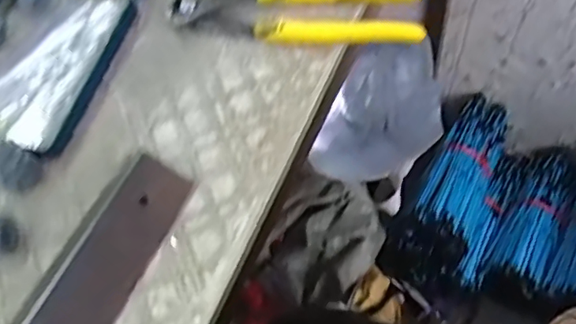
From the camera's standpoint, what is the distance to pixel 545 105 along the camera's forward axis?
0.990 metres

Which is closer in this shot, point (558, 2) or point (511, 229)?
point (558, 2)

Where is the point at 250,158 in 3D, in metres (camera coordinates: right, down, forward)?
(-0.022, -0.002, 0.332)

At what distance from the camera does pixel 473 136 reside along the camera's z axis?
38.69 inches

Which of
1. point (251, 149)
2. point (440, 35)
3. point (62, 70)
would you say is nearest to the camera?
point (251, 149)

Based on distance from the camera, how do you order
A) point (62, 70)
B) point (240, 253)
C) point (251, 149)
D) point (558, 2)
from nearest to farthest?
point (240, 253) < point (251, 149) < point (62, 70) < point (558, 2)

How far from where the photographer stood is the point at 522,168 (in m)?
1.071

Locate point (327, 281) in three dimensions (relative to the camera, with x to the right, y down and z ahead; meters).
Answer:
(0.066, 0.197, 0.912)

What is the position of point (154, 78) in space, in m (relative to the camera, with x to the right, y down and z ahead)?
(-0.086, -0.054, 0.372)

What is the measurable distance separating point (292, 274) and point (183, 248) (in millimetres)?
689

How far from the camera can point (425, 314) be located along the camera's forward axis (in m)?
0.980

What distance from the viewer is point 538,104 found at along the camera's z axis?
0.995 metres

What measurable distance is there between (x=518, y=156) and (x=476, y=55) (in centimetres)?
26.7

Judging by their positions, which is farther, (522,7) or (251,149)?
(522,7)

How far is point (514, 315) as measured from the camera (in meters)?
1.008

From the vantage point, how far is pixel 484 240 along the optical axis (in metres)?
0.982

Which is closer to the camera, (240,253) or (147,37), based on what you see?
(240,253)

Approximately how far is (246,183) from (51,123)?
13.0 cm

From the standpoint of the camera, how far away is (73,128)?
35.8 cm

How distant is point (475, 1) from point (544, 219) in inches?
15.89

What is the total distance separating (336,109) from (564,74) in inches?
16.84

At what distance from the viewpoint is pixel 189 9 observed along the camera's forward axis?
384 millimetres

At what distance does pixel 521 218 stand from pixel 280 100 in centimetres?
78.1
